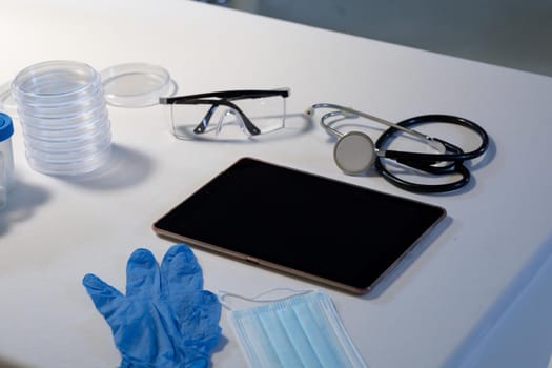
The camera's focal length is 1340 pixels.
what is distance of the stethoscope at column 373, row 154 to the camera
Approx. 1.316 metres.
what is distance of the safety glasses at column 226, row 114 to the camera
Approx. 1.404 metres.
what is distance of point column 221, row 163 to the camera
Approx. 1.338 metres.
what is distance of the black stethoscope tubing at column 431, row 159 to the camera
Approx. 1.310 metres.
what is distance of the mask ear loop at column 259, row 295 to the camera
Approx. 1.167 metres.
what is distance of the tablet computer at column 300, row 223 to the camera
Approx. 1.237 metres.
